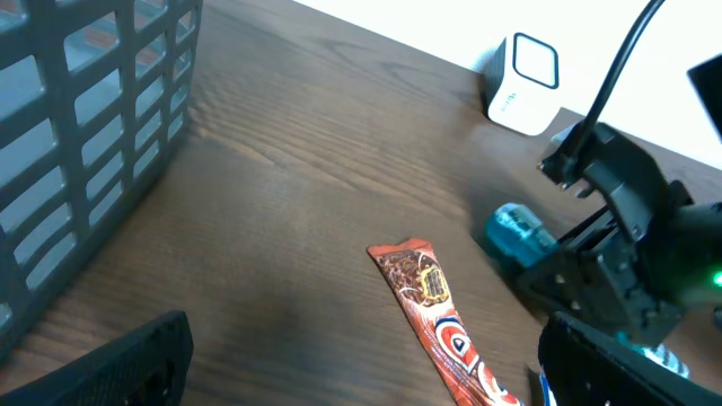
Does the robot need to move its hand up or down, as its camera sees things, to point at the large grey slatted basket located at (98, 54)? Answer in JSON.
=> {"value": "up"}
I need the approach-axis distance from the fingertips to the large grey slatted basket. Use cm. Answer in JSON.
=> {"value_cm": 6.6}
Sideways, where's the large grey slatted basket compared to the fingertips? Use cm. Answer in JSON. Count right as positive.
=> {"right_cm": -9.2}
